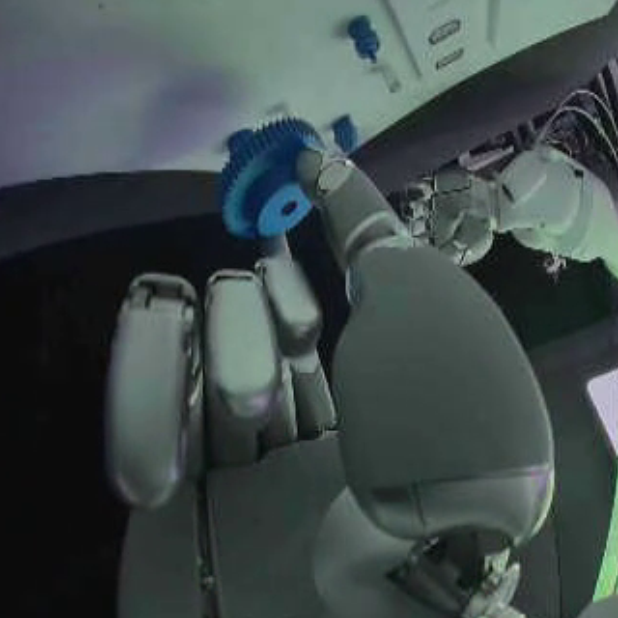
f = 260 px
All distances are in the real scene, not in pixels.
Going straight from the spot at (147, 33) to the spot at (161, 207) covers 6.3 inches.
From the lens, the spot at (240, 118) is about 5.9 inches away.
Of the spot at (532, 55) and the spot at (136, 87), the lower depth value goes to the spot at (136, 87).
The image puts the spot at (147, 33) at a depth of 2.7 inches.
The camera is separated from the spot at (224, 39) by 3.5 inches.
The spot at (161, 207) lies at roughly 8.3 inches from the camera.
